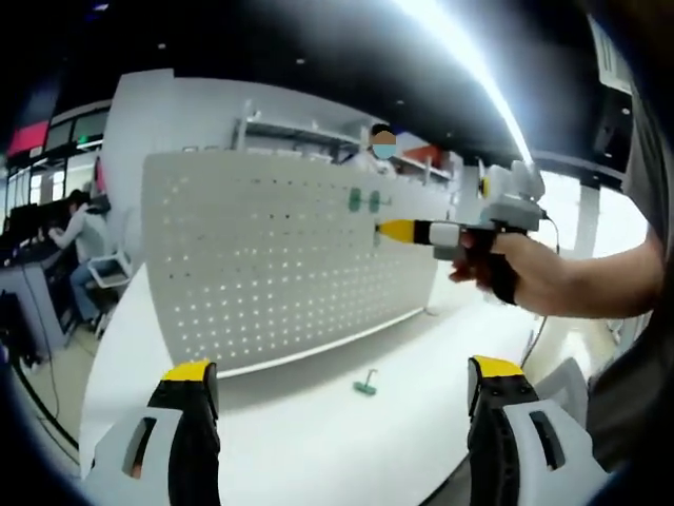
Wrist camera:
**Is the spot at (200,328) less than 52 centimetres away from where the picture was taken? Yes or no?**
yes

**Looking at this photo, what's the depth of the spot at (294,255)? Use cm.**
It's about 35.7 centimetres away.

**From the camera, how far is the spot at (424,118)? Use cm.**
Roughly 303.0 centimetres from the viewpoint.

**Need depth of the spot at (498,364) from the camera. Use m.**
The camera is 0.081 metres from the spot at (498,364).

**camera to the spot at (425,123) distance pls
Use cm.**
That's 321.3 centimetres.

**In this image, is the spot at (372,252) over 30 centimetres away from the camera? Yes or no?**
yes

